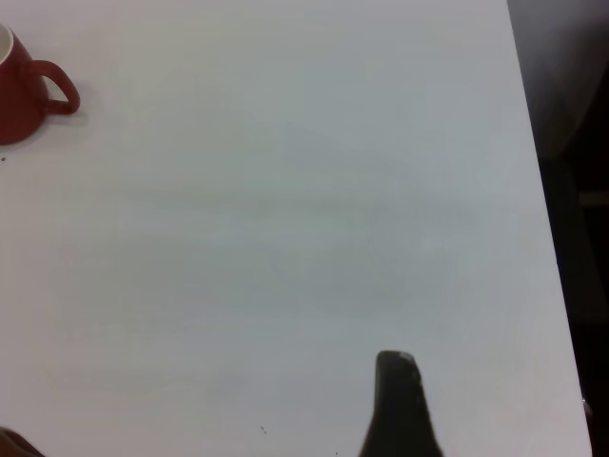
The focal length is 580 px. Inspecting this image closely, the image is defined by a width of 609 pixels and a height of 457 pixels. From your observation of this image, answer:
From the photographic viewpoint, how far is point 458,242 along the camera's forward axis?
20.74 inches

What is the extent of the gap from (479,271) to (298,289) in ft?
0.529

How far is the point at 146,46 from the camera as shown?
2.051 feet

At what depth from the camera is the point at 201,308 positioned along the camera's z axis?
488 millimetres

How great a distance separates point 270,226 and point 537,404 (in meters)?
0.265

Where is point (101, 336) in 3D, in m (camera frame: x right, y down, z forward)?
(-0.161, 0.084, 0.474)

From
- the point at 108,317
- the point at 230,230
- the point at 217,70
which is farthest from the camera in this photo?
the point at 217,70

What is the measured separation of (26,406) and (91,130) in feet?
0.864

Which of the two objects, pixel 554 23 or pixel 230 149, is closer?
pixel 230 149

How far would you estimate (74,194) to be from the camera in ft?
1.758

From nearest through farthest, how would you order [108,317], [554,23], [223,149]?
[108,317], [223,149], [554,23]

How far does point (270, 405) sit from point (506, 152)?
1.101 feet

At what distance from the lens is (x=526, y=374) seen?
1.548 feet

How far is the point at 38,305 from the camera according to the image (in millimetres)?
484

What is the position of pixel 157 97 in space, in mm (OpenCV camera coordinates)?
(-144, -139, 593)

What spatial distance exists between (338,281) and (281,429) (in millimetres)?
133

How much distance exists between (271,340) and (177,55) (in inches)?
13.00

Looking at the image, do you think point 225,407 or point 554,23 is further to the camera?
point 554,23

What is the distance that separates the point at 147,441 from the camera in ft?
1.436

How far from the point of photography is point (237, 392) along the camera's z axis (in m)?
0.457

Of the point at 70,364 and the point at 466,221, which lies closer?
the point at 70,364

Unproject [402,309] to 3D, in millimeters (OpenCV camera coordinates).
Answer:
(88, 65, 494)

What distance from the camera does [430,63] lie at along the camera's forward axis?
0.629 meters
